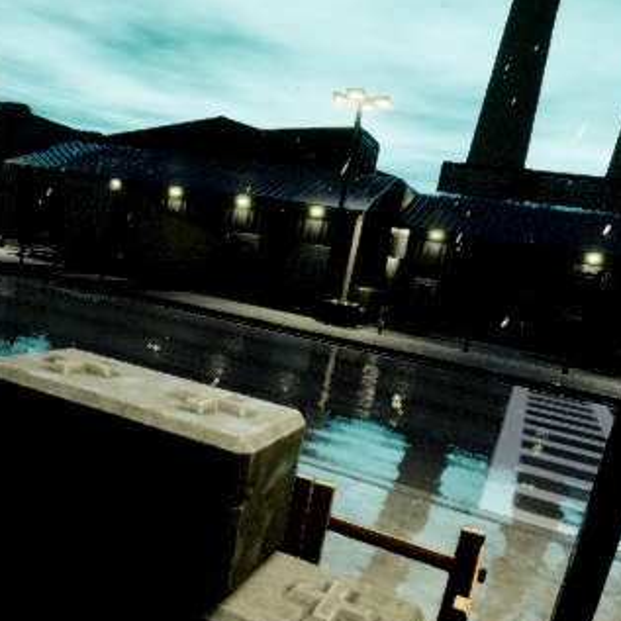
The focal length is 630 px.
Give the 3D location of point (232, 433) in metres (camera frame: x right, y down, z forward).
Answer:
(-0.43, 0.68, 3.26)

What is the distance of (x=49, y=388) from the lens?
11.8ft

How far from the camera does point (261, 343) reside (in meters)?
21.2

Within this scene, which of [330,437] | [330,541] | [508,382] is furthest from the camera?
[508,382]

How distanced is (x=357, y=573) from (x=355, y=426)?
22.1 feet

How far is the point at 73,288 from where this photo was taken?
27.3m

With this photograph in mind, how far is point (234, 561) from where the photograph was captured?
3287mm

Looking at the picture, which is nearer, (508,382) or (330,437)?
(330,437)

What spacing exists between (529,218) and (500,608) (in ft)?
119

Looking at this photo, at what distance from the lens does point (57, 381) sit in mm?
3633

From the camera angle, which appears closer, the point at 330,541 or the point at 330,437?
the point at 330,541

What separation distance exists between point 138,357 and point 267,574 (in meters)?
12.1

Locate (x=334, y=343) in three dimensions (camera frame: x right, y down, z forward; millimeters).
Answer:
(764, 1477, 24466)

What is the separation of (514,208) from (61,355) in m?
40.1

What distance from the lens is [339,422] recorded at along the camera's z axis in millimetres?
12553

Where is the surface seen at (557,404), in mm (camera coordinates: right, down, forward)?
(7421, 3079, 20031)

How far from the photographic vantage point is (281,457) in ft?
12.1

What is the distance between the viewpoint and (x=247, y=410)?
3708 mm

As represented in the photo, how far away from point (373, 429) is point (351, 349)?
1159 cm

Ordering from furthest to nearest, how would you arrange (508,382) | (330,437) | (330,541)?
1. (508,382)
2. (330,437)
3. (330,541)

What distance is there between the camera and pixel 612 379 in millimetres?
29335

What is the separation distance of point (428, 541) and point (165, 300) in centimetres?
2206
